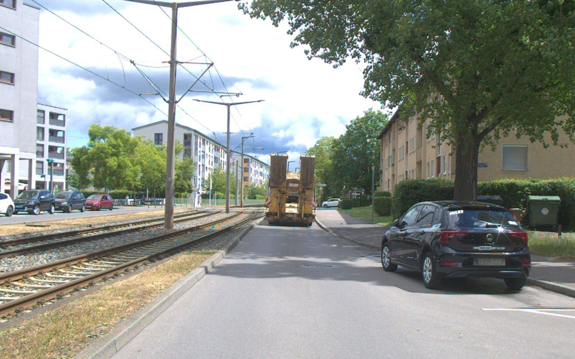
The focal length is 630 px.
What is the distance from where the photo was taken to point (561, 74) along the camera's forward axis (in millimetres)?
17687

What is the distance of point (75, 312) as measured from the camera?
25.2ft

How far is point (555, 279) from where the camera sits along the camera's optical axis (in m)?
11.1

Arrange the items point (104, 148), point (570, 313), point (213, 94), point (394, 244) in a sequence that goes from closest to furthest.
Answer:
point (570, 313) → point (394, 244) → point (213, 94) → point (104, 148)

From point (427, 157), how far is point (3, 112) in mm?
32645

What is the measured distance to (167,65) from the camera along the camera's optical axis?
1118 inches

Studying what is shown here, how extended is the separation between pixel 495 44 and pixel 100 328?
14.8 meters

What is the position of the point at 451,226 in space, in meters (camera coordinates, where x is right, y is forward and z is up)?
(2.69, 10.27, -0.74)

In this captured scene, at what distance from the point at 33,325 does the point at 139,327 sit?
46.9 inches

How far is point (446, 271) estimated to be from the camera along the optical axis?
10.1 meters

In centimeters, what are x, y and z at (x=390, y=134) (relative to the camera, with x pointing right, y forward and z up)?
(1259, 7664, 525)

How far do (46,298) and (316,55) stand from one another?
14.2 metres

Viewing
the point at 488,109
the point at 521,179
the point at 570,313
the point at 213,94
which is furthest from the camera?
the point at 521,179

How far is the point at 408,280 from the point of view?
1158 cm

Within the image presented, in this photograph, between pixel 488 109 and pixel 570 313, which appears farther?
pixel 488 109

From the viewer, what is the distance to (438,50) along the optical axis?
18.2 meters

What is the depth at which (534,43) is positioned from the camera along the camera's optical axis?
19348 mm

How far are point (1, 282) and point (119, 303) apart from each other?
4044mm

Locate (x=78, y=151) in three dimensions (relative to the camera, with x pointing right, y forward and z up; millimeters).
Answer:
(-20525, 62427, 2657)

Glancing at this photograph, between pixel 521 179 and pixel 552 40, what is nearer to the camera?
pixel 552 40

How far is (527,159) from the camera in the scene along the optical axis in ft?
111

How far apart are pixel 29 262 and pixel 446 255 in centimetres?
966

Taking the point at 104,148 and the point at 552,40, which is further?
the point at 104,148
